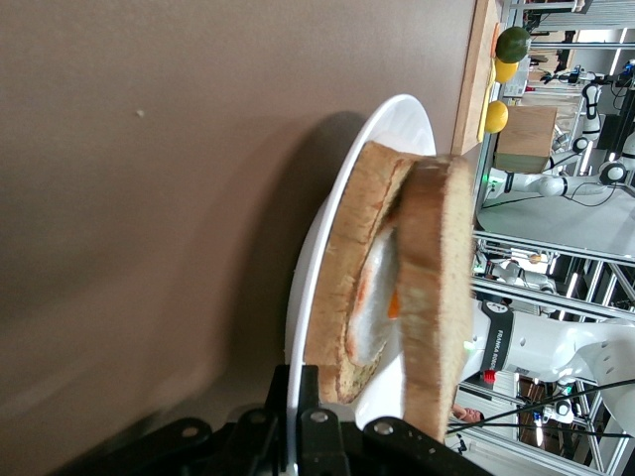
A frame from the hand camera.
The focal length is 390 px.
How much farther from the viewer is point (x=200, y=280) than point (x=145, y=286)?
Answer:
20 millimeters
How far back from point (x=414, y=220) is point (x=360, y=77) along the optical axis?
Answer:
46 millimeters
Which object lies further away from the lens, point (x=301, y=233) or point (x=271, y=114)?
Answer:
Point (x=301, y=233)
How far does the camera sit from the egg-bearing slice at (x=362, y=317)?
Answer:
180 millimeters
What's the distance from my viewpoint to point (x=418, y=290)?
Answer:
170 millimeters
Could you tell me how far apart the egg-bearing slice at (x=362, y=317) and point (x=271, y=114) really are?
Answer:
98 millimeters
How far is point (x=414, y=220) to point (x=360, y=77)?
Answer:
96 millimeters
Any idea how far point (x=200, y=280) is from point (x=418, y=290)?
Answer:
94 millimeters
